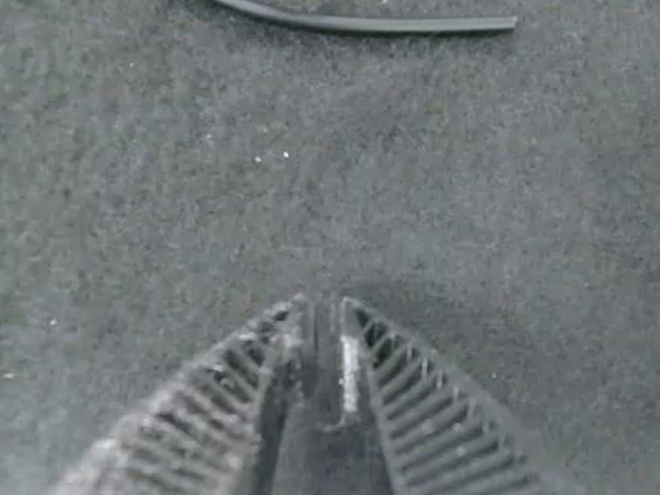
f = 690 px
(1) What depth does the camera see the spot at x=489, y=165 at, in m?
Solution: ~0.145 meters
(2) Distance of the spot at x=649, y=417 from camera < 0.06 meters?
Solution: no
